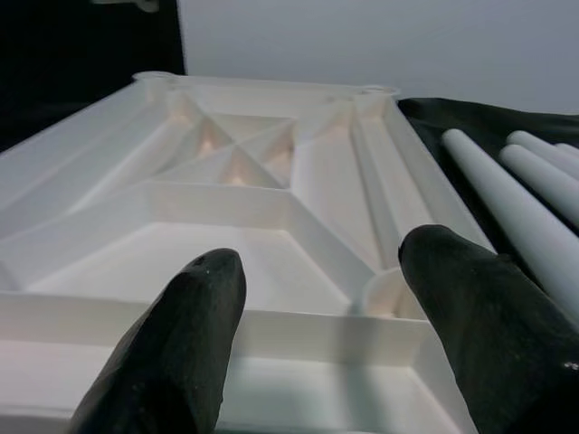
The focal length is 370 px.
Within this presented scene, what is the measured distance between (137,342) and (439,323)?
6.6cm

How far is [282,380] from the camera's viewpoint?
14.6 cm

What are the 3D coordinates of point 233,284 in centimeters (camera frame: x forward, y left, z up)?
(9.4, 1.5, -1.7)

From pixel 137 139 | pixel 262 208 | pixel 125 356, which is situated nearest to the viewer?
pixel 125 356

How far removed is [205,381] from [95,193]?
0.201m

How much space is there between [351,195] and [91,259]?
0.162m

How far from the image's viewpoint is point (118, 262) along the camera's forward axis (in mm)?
192

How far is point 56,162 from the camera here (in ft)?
0.713

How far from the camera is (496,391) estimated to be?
0.065 metres

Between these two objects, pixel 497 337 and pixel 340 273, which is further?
pixel 340 273

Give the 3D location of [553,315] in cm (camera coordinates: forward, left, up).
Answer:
(6.1, -4.3, -1.6)

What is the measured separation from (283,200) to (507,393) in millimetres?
153

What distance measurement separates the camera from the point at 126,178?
0.256 m

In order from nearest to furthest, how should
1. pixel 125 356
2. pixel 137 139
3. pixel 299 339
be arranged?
pixel 125 356
pixel 299 339
pixel 137 139

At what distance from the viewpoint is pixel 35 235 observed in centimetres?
17.0

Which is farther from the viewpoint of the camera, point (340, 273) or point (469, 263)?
point (340, 273)

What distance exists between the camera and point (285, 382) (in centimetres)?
14.5

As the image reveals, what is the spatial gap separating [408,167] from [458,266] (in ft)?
0.684

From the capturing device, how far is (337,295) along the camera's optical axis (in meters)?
0.176

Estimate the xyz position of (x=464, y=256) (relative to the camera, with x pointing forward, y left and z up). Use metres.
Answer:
(0.079, -0.037, -0.008)

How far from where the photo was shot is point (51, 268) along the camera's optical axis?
0.178m

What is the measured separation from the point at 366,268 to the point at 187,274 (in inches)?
4.09

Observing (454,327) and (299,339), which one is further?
(299,339)
